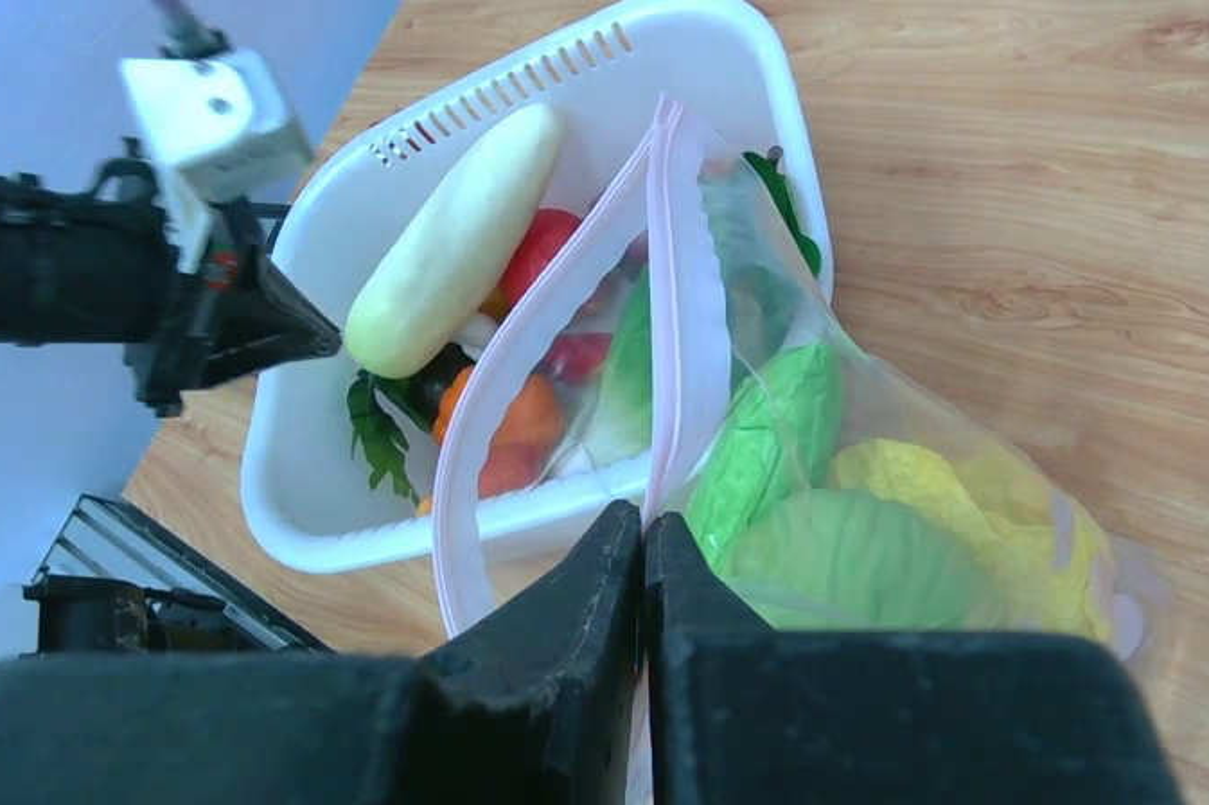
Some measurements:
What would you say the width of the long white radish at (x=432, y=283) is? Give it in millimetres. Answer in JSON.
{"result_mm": 61}
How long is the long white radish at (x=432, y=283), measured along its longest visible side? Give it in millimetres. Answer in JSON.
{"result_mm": 196}
